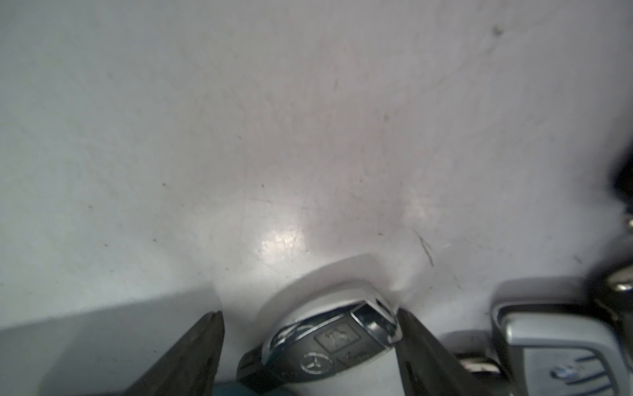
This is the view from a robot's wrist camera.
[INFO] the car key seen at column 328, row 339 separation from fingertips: 1.4 centimetres
